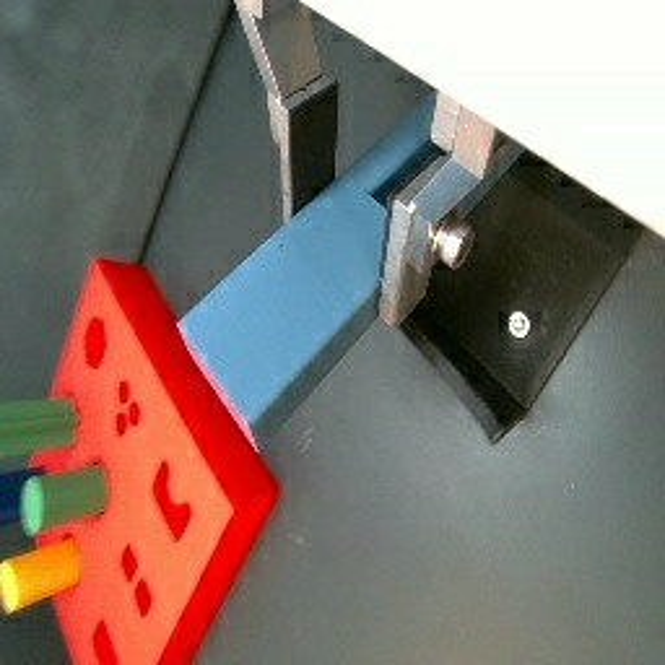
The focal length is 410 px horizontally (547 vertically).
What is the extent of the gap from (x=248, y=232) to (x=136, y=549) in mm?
208

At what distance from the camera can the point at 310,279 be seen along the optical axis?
146 millimetres

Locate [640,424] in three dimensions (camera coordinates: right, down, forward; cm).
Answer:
(14.8, 3.1, 18.9)

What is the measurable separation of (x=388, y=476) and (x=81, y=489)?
248 millimetres

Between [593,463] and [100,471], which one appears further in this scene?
[100,471]

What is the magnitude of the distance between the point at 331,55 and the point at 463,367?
20.0cm

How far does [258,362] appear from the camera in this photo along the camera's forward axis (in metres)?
0.13

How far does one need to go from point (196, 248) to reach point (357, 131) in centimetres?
16.9

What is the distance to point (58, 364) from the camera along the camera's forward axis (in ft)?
1.41

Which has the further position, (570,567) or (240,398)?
(570,567)

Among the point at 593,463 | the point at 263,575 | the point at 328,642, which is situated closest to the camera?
the point at 593,463

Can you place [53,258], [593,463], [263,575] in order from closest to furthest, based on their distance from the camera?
[593,463]
[263,575]
[53,258]

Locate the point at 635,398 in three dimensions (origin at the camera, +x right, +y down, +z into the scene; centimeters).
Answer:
(14.7, 2.2, 19.0)

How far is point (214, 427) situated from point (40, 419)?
16.8 centimetres

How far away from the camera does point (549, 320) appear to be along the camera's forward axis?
0.20m

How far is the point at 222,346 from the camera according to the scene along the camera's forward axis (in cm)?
13.6

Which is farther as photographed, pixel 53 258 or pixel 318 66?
pixel 53 258

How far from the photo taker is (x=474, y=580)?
22.7 cm

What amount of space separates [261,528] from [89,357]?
203mm

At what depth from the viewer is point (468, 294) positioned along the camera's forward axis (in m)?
0.23

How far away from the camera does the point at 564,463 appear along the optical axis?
8.06 inches

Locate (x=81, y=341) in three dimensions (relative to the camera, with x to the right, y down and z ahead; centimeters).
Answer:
(-22.4, 0.4, 37.3)

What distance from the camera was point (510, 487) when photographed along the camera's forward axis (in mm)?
219
